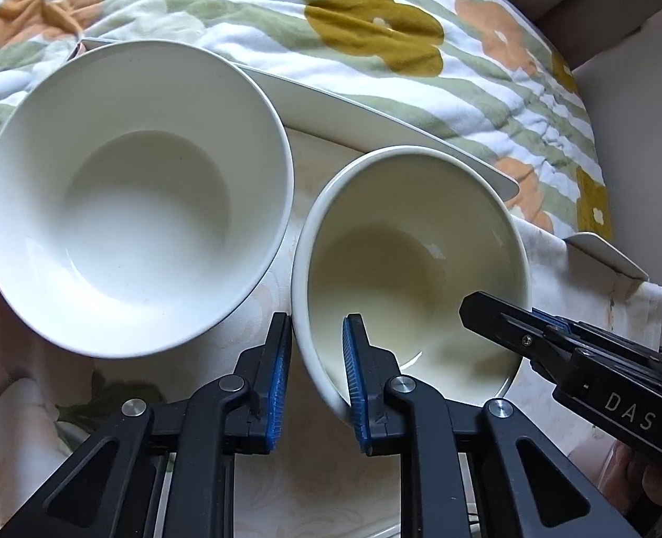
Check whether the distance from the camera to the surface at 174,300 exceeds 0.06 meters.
yes
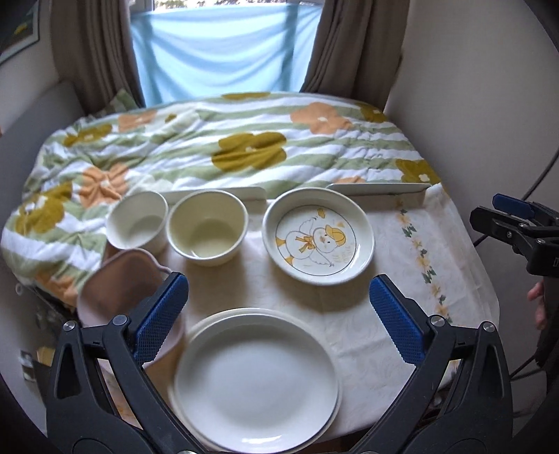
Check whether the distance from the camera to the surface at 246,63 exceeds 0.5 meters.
yes
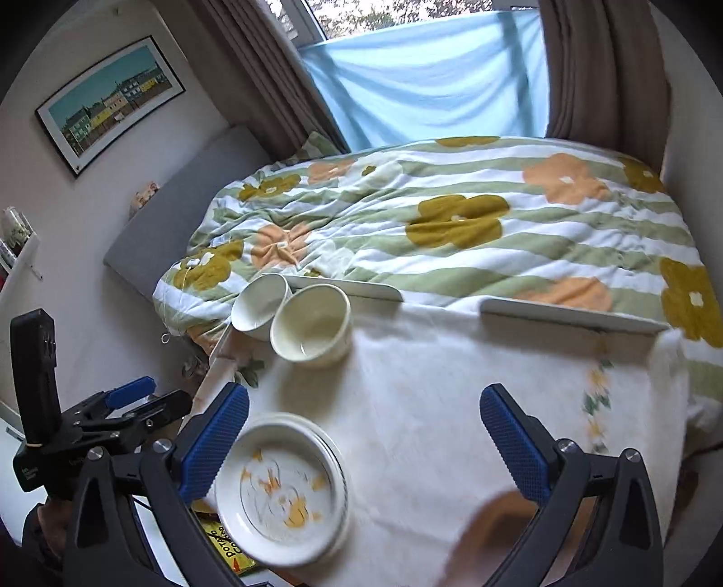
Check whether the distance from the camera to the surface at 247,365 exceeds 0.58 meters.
no
